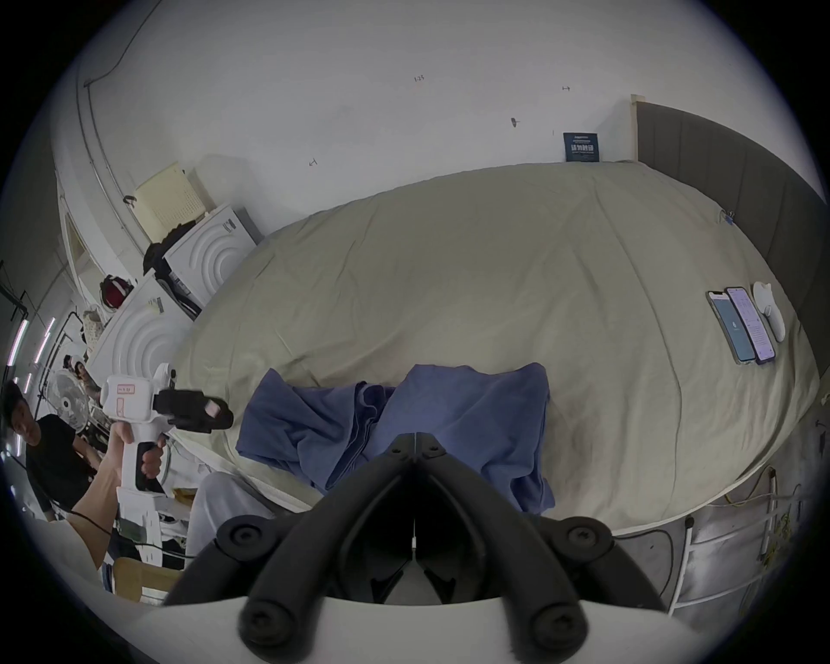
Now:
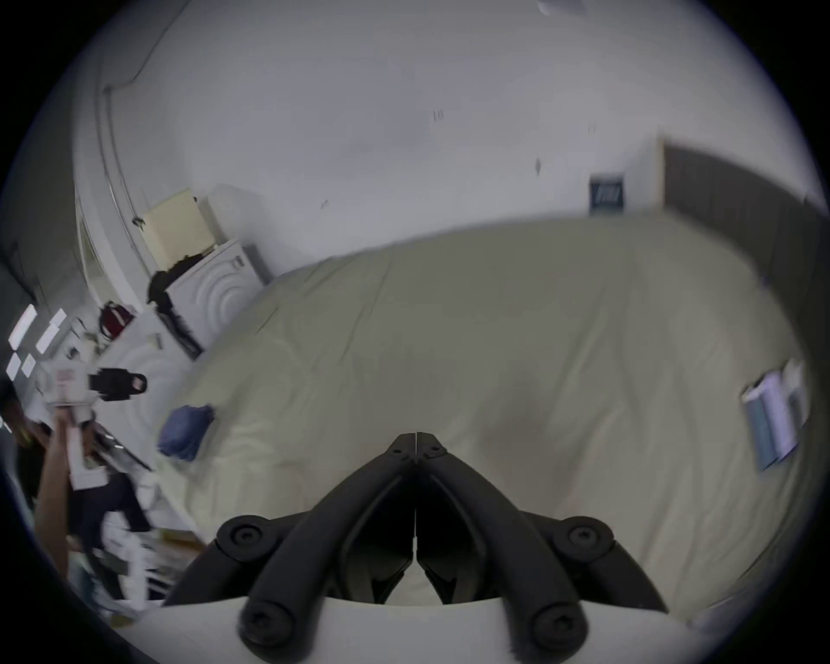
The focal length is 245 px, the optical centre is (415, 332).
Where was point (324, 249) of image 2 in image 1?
[313, 205]
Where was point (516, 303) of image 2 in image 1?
[488, 225]
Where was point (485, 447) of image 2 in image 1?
[462, 321]
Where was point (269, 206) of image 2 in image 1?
[258, 170]
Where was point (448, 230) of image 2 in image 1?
[430, 179]
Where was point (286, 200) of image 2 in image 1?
[275, 162]
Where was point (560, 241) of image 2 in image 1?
[532, 182]
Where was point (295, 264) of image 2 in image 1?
[285, 222]
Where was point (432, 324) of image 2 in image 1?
[416, 244]
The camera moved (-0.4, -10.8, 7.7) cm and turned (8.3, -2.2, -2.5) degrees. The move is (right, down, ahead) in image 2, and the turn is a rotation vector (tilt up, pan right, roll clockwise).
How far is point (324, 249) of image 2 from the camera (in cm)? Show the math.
Match in image 1: (313, 205)
Lens distortion: too large to triangulate
Estimated depth ~ 122.2 cm
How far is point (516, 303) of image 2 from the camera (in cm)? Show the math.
Match in image 1: (488, 225)
Lens distortion: too large to triangulate
Estimated depth ~ 47.9 cm
